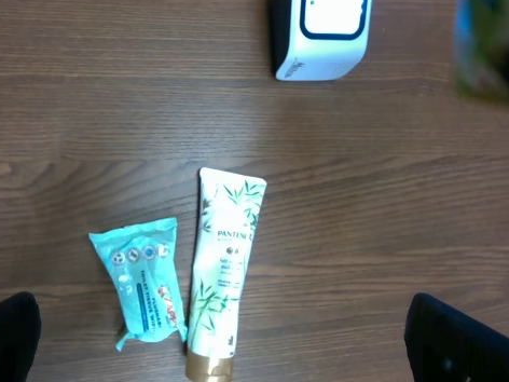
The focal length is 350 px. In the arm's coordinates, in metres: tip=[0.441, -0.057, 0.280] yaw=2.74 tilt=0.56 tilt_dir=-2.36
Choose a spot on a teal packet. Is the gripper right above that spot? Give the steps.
Teal packet: pixel (135, 247)
Where the gripper would land: (156, 237)
Error right in the image ~ -0.021 m
Error up in the image ~ -0.010 m
Image right, in the arm's axes = (cos(yaw), sin(yaw)) = (cos(2.74), sin(2.74)) = (-0.920, 0.391)
Image up, in the arm's axes = (-sin(yaw), cos(yaw)) = (-0.391, -0.920)
Move = error right * image right + error up * image up = -0.021 * (-0.920, 0.391) + (-0.010) * (-0.391, -0.920) = (0.023, 0.001) m
New position = tip + move = (0.441, -0.057) + (0.023, 0.001) = (0.464, -0.056) m
Distance to move = sqrt(0.023**2 + 0.001**2) = 0.023 m
Lined up (within 0.02 m)? 0.023 >= 0.02, so no
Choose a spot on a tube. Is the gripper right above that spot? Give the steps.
Tube: pixel (231, 191)
Where the gripper would land: (156, 237)
Error right in the image ~ 0.077 m
Error up in the image ~ 0.048 m
Image right, in the arm's axes = (cos(yaw), sin(yaw)) = (cos(2.74), sin(2.74)) = (-0.920, 0.391)
Image up, in the arm's axes = (-sin(yaw), cos(yaw)) = (-0.391, -0.920)
Move = error right * image right + error up * image up = 0.077 * (-0.920, 0.391) + 0.048 * (-0.391, -0.920) = (-0.090, -0.014) m
New position = tip + move = (0.441, -0.057) + (-0.090, -0.014) = (0.351, -0.071) m
Distance to move = sqrt((-0.090)**2 + (-0.014)**2) = 0.091 m
Lined up (within 0.02 m)? 0.091 >= 0.02, so no
